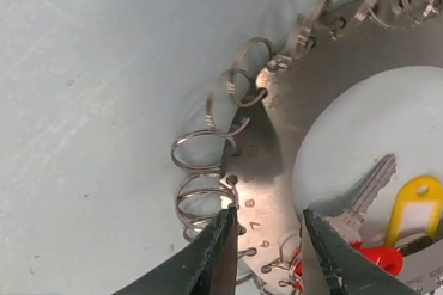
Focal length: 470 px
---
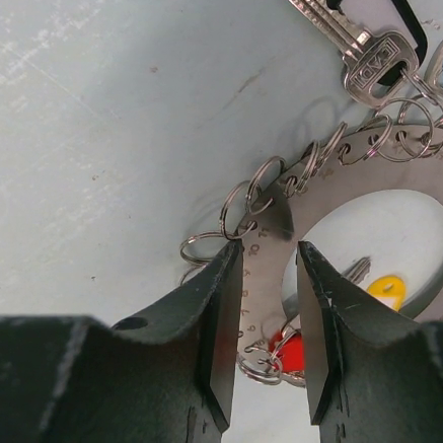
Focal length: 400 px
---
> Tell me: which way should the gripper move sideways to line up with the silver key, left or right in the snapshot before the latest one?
right
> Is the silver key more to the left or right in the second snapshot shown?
right
